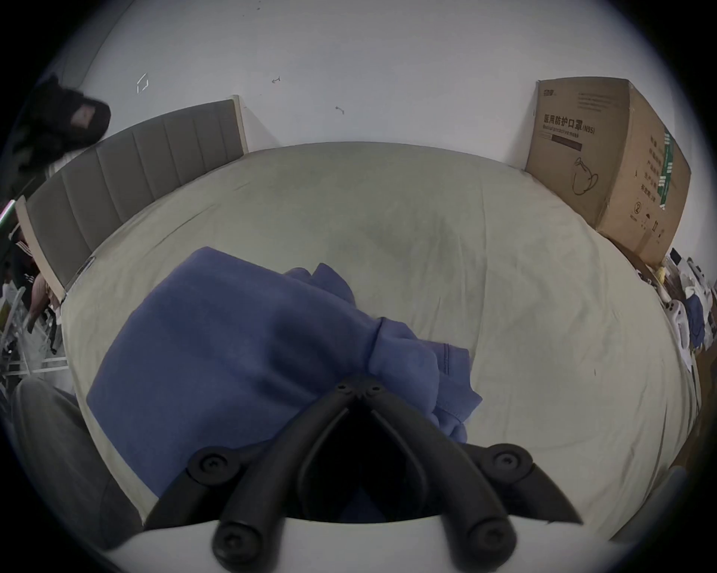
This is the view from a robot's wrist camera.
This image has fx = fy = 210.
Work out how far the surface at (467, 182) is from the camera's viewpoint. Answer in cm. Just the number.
39.7
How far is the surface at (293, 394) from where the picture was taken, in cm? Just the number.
10.0
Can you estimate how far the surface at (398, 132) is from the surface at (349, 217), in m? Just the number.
0.852
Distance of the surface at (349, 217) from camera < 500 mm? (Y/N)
Y
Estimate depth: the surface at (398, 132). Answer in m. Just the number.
0.802
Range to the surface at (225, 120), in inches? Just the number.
28.8
